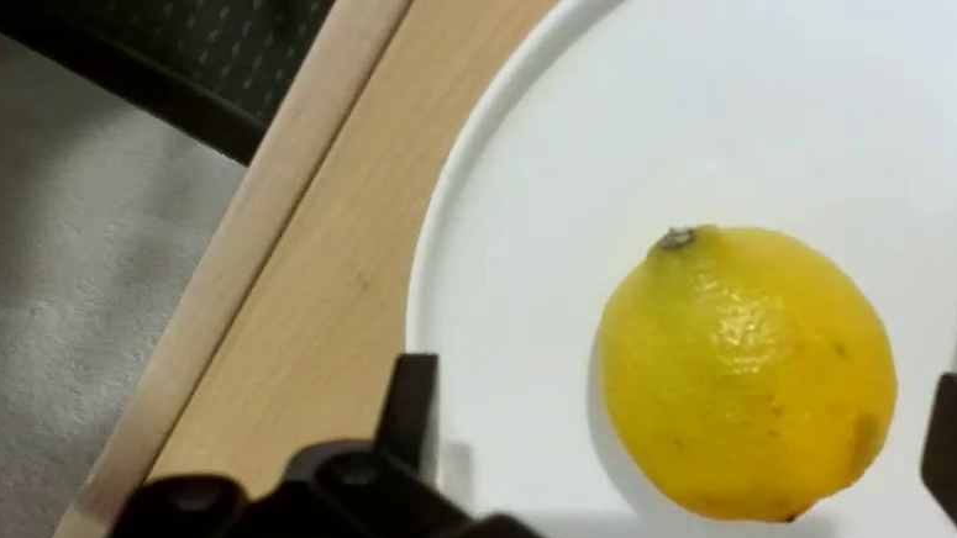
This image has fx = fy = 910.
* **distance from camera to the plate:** 22.4 centimetres
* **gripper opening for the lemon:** 6.6 centimetres
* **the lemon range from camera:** 19.2 centimetres
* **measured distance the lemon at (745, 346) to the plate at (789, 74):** 7.5 centimetres
